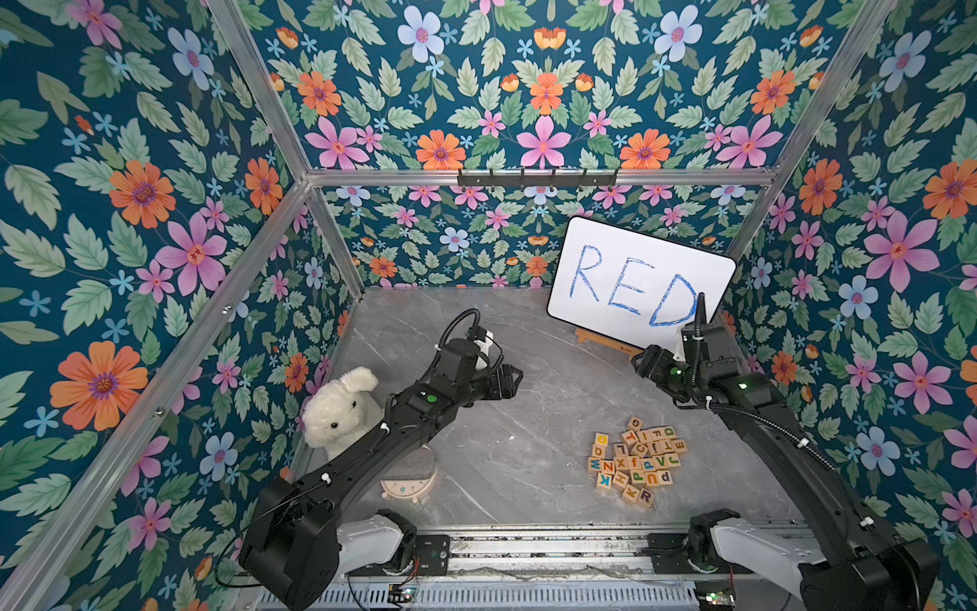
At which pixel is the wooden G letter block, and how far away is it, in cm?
(635, 422), 90.6 cm
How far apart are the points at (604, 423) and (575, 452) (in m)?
0.110
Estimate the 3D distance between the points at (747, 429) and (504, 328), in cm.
72.2
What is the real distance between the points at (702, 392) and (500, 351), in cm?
33.7
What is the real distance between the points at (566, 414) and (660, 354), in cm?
34.9
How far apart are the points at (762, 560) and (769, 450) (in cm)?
18.7
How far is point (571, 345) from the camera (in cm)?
109.0
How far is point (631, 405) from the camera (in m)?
0.972
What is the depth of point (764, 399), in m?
0.516
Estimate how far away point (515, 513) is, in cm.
80.8
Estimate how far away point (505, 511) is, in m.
0.813
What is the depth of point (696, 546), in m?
0.669
